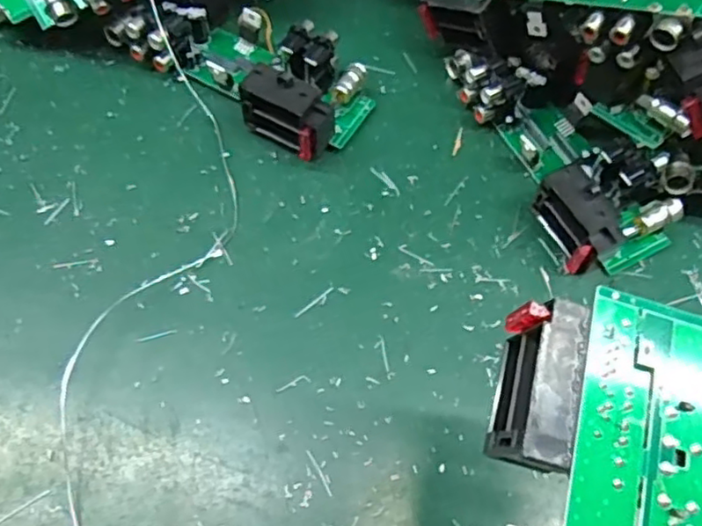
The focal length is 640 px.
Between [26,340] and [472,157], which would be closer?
[26,340]

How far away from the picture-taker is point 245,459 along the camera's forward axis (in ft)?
0.820

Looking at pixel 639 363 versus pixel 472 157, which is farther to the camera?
pixel 472 157

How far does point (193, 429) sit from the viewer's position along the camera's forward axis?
0.835 feet

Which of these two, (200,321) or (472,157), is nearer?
(200,321)

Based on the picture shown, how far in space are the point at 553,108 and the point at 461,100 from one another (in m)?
0.048

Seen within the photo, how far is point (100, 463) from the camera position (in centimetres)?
24.6

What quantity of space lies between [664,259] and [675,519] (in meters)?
0.176

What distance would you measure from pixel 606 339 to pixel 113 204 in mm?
226

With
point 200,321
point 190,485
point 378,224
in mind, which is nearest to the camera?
point 190,485

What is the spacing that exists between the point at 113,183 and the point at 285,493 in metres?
0.163

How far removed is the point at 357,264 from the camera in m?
0.291

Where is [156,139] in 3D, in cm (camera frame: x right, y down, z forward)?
(-9.5, -6.1, 31.7)

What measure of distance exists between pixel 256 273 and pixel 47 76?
0.157 metres

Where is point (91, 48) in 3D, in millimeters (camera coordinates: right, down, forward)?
(-136, -113, 341)

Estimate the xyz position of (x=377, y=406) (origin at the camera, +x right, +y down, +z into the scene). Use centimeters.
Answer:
(1.1, 5.8, 26.2)

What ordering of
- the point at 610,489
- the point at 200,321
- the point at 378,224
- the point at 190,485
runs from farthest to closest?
1. the point at 378,224
2. the point at 200,321
3. the point at 190,485
4. the point at 610,489

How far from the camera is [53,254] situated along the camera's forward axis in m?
0.285

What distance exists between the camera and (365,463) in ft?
0.826

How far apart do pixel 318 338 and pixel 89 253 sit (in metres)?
0.108

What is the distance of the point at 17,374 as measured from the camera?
262 mm

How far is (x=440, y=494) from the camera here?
24.7 centimetres

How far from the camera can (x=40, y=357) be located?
26.4 cm
